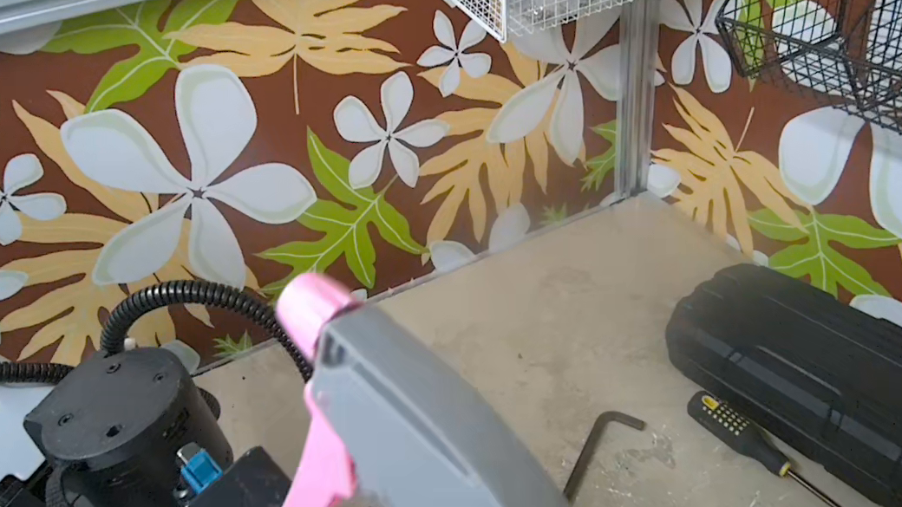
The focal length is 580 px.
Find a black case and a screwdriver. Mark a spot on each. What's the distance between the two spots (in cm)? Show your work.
Black case: at (856, 391), depth ≈ 49.1 cm
Screwdriver: at (717, 416), depth ≈ 54.3 cm
Gap across the image ≈ 9.9 cm
Depth gap = 54.3 - 49.1 = 5.2 cm
Distance = sqrt(gap across the image^2 + depth gap^2) = sqrt(9.9^2 + 5.2^2) = 11.2 cm
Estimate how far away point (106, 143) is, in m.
0.60
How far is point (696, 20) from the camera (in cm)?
72.2
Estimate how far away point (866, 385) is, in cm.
49.3
